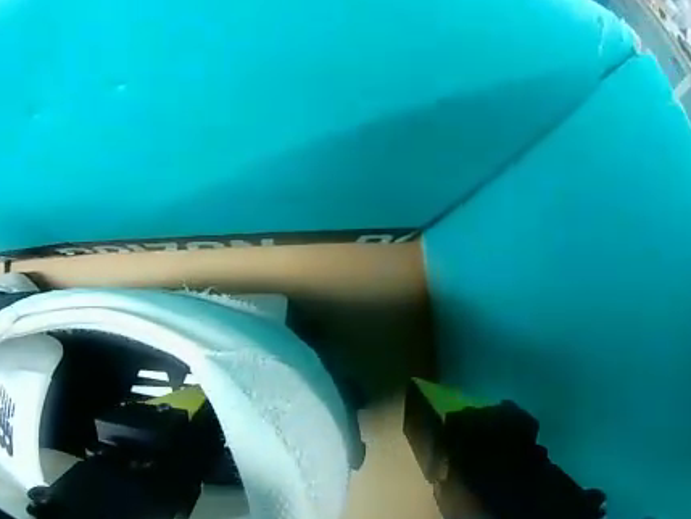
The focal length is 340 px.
[request] Depth of the point at (496, 239) from the viewer?
[reply] Somewhere near 115 mm.
[request] Depth of the point at (363, 284) from the viewer?
[reply] Somewhere near 172 mm.
[request] Depth of the point at (248, 123) from the viewer?
[reply] Somewhere near 71 mm.
[request] Depth of the point at (390, 302) from the viewer?
[reply] Somewhere near 173 mm.
[request] Depth of the point at (74, 278) from the viewer?
[reply] Somewhere near 141 mm.
